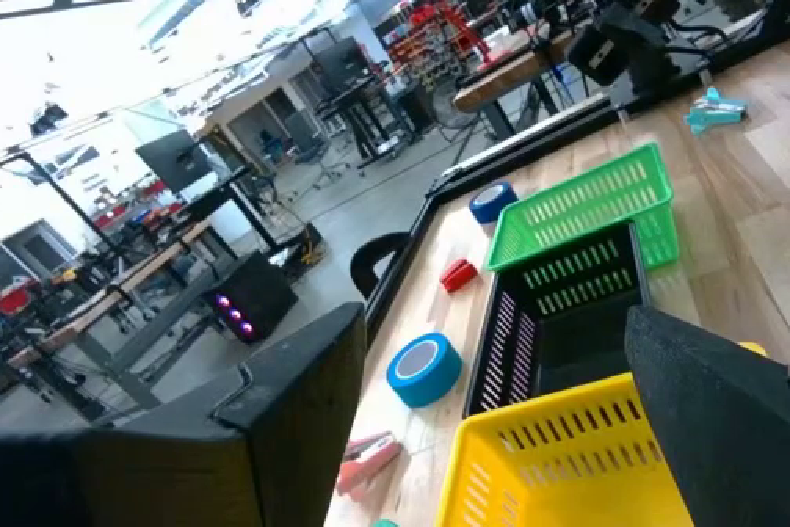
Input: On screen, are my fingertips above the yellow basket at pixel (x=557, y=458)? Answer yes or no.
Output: Yes.
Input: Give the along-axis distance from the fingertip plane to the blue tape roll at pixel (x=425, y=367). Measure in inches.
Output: Roughly 10.1 in ahead of the tips.
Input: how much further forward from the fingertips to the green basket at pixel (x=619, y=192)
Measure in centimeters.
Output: I'd say 35.4 cm.
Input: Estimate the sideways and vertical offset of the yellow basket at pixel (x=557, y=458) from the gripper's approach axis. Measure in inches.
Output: Move the gripper 1.7 in to the right and 5.6 in down.
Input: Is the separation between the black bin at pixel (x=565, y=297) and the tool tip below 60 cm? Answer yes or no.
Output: yes
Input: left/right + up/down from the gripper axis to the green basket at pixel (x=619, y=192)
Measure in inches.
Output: To center the green basket at pixel (x=619, y=192) on the tool axis, the gripper moves 5.4 in to the right and 2.1 in down.
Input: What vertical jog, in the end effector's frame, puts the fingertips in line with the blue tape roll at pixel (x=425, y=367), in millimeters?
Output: It's 174 mm down in the gripper's frame.
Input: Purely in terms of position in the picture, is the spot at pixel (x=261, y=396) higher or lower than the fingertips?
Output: The spot at pixel (x=261, y=396) is lower in the picture.
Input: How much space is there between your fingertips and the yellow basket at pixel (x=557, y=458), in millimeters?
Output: Estimated at 190 mm.
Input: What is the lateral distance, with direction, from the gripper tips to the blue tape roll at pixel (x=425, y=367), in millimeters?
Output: Close to 35 mm to the left.
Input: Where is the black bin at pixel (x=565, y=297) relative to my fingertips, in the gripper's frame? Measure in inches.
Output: In the gripper's own frame, the offset from the fingertips to the black bin at pixel (x=565, y=297) is 3.0 in to the right, 4.6 in down and 10.5 in forward.
